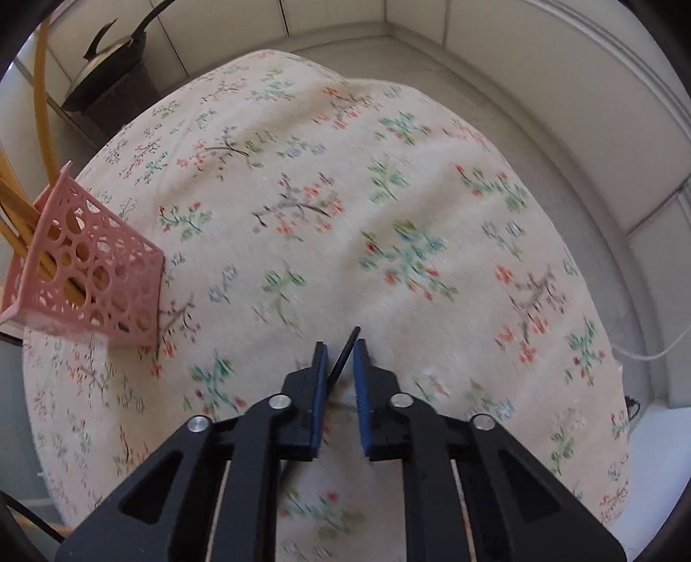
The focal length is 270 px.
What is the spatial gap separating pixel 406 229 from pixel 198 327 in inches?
5.10

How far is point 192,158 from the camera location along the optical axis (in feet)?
0.56

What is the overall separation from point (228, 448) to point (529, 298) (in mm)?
155

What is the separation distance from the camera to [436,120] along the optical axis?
172 mm

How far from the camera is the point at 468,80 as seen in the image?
0.57 meters

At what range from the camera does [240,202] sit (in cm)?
16.0

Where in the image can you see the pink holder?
(93, 277)

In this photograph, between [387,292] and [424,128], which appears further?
[424,128]

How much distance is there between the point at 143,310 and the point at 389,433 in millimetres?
148

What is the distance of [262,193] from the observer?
0.16 metres

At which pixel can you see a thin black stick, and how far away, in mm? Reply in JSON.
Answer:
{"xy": [343, 355], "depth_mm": 123}

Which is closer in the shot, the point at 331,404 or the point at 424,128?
the point at 331,404

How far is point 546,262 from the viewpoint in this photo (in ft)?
0.41

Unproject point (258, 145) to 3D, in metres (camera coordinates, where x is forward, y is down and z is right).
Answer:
(0.173, -0.105, -0.062)

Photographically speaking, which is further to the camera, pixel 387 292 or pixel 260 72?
pixel 260 72

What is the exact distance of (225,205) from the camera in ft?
0.53

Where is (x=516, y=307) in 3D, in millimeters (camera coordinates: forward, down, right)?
(120, 12, 94)

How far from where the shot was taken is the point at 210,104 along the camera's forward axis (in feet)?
0.66

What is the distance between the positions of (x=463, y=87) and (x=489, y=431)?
0.88m
